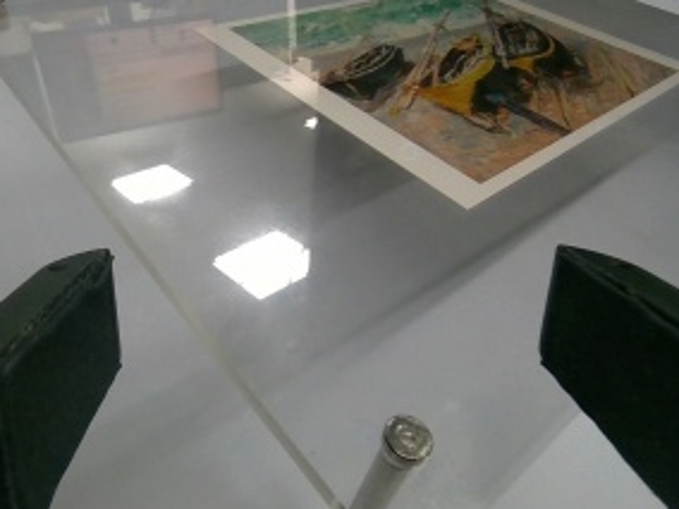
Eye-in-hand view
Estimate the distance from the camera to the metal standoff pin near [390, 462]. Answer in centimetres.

The camera sees the metal standoff pin near [390, 462] at a depth of 8.5 cm.

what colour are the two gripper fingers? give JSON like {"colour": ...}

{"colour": "black"}

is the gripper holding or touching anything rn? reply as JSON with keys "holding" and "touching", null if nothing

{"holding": null, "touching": null}

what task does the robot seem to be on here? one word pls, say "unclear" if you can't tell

unclear

